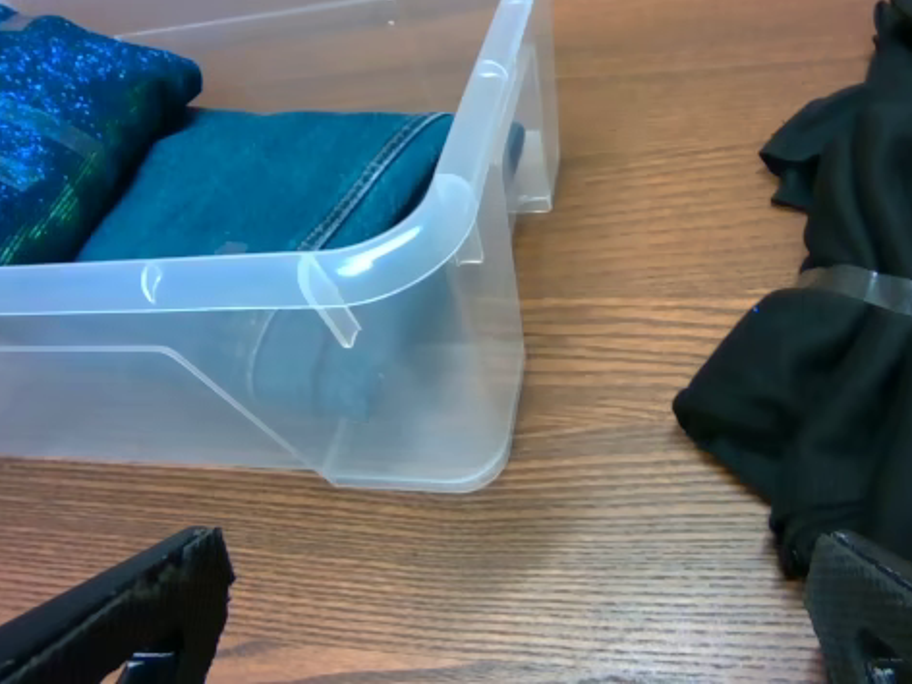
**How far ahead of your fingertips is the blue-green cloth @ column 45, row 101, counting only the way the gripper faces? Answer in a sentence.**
The blue-green cloth @ column 45, row 101 is 239 mm ahead.

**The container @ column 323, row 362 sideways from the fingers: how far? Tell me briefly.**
54 mm left, approximately.

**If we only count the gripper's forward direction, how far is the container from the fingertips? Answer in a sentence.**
I'd say 82 mm.

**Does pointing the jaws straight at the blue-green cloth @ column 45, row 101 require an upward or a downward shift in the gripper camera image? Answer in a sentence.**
Camera frame says up.

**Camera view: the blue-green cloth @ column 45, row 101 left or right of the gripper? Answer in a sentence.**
I'm going with left.

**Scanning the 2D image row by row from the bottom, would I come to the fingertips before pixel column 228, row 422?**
Yes.

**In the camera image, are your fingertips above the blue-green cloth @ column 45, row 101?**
No.

